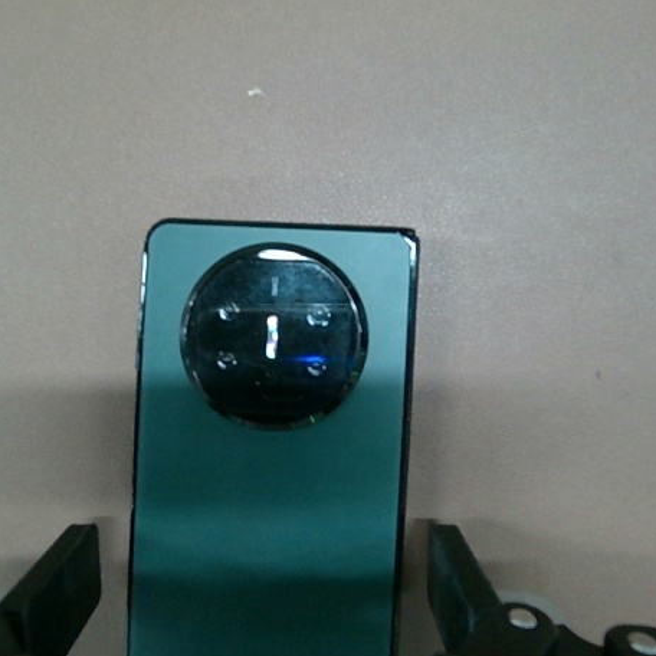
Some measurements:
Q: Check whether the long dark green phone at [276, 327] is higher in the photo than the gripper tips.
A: yes
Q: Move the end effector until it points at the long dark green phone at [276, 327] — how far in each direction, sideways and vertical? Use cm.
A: right by 0.5 centimetres / up by 6.4 centimetres
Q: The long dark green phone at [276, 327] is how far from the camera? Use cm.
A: 13.9 centimetres
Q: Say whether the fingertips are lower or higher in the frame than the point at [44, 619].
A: higher
